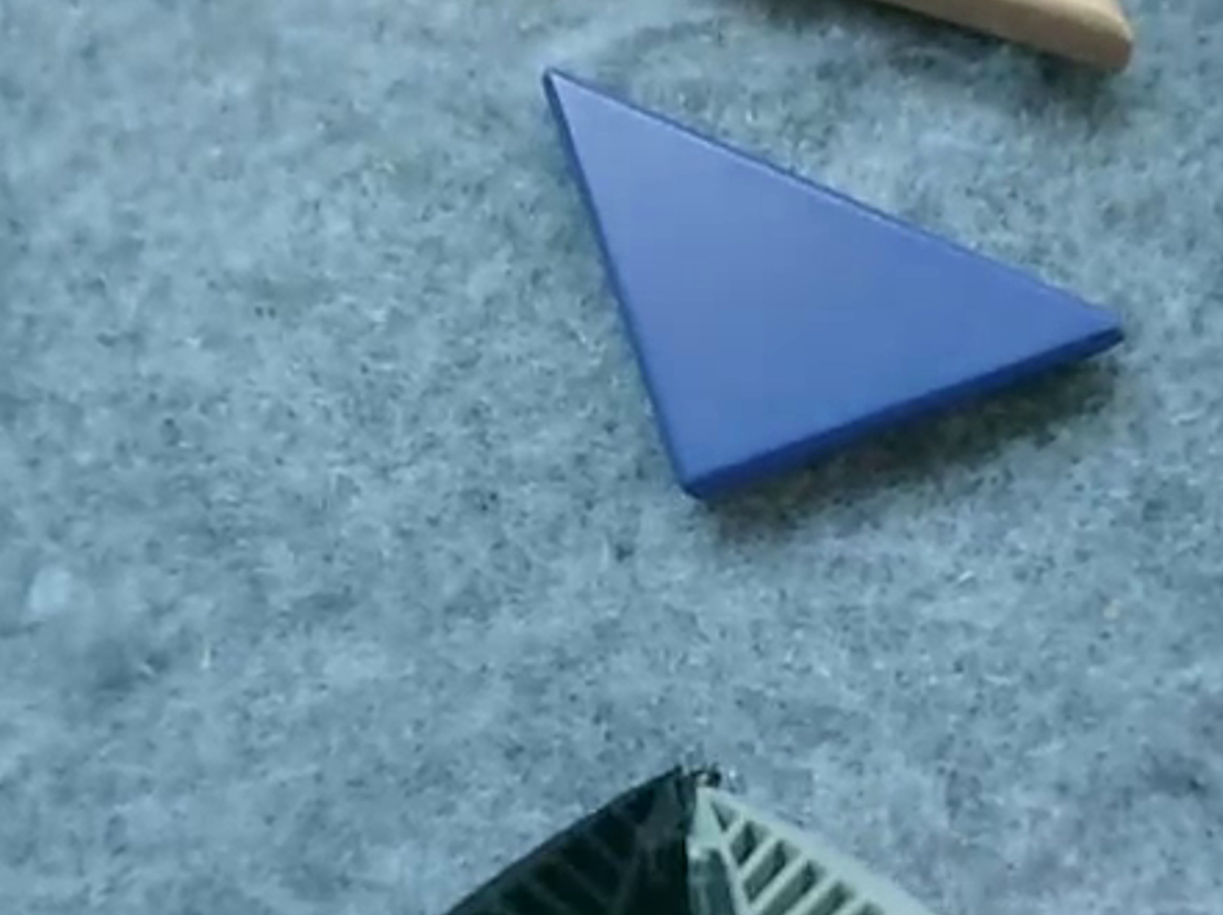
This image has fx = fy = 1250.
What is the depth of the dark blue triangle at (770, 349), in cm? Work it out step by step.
Physical span ≈ 3.3 cm
Opposite edges: (706, 498), (838, 193)
Span in the image = sqrt((838 - 706)^2 + (498 - 193)^2) = 332 px
Distance from the camera = focal length * physical span / span in the image = 1250 * 3.3 / 332 = 12.4 cm
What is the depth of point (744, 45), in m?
0.14
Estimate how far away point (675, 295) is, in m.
0.13
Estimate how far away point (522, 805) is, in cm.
13.5
